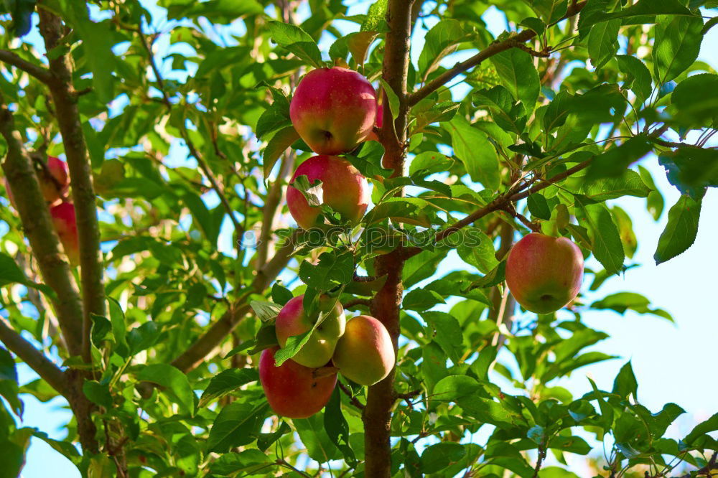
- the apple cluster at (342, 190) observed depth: 86.1 cm
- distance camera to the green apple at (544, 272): 88.6 cm
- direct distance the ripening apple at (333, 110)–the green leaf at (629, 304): 56.9 cm
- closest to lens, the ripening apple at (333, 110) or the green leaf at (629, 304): the ripening apple
